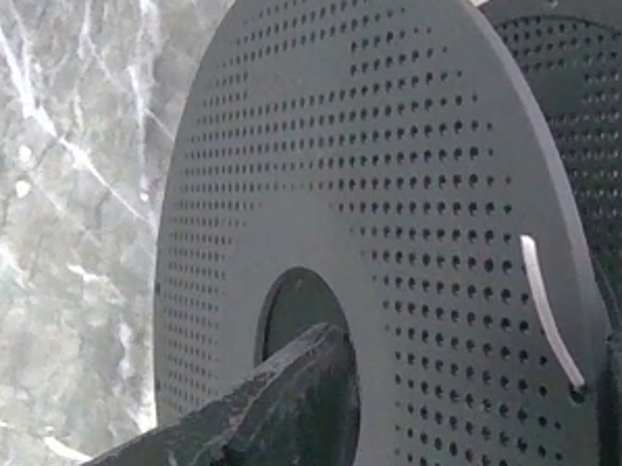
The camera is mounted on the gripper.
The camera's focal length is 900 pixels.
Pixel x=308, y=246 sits 20 cm from the camera.
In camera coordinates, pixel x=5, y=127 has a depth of 30 cm.
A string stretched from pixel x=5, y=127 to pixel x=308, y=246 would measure 14 cm.
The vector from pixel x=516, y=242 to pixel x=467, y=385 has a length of 3 cm.
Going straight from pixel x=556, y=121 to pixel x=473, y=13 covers 7 cm.
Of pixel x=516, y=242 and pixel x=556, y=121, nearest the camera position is pixel x=516, y=242.
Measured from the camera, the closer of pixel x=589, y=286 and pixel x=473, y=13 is pixel x=589, y=286.
